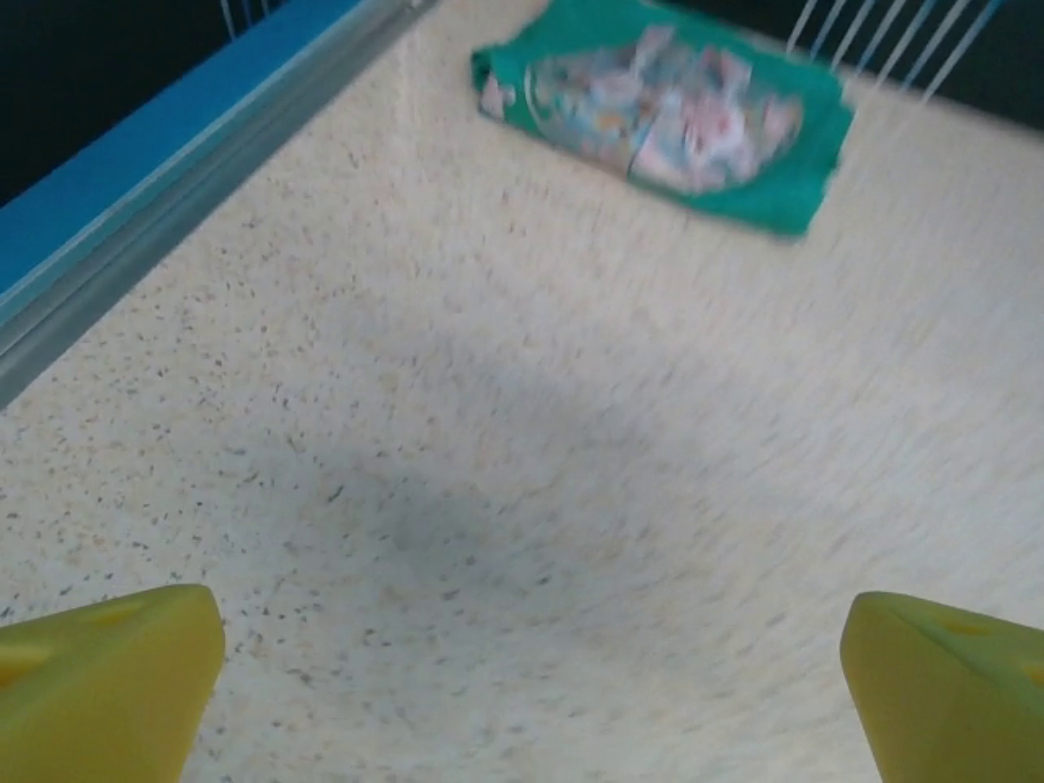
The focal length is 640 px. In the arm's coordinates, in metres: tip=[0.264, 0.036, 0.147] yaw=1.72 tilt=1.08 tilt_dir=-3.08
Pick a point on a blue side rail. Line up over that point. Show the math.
Blue side rail: at (147, 147)
Where the gripper would land: (459, 731)
Error right in the image ≈ -0.190 m
Error up in the image ≈ 0.276 m
Image right, in the arm's axes = (cos(yaw), sin(yaw)) = (cos(1.72), sin(1.72)) = (-0.149, 0.989)
Image up, in the arm's axes = (-sin(yaw), cos(yaw)) = (-0.989, -0.149)
Move = error right · image right + error up · image up = -0.190 · (-0.149, 0.989) + 0.276 · (-0.989, -0.149) = (-0.245, -0.229) m
Target = tip + move = (0.264, 0.036) + (-0.245, -0.229) = (0.019, -0.193) m
Distance to move = √((-0.245)² + (-0.229)²) = 0.335 m
Already lined up (within 0.02 m)? 0.335 ≥ 0.02, so no
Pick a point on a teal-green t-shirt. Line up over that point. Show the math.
Teal-green t-shirt: at (669, 115)
Where the gripper would land: (459, 731)
Error right in the image ≈ 0.093 m
Error up in the image ≈ 0.305 m
Image right, in the arm's axes = (cos(yaw), sin(yaw)) = (cos(1.72), sin(1.72)) = (-0.149, 0.989)
Image up, in the arm's axes = (-sin(yaw), cos(yaw)) = (-0.989, -0.149)
Move = error right · image right + error up · image up = 0.093 · (-0.149, 0.989) + 0.305 · (-0.989, -0.149) = (-0.316, 0.047) m
Target = tip + move = (0.264, 0.036) + (-0.316, 0.047) = (-0.052, 0.083) m
Distance to move = √((-0.316)² + 0.047²) = 0.319 m
Already lined up (within 0.02 m)? 0.319 ≥ 0.02, so no
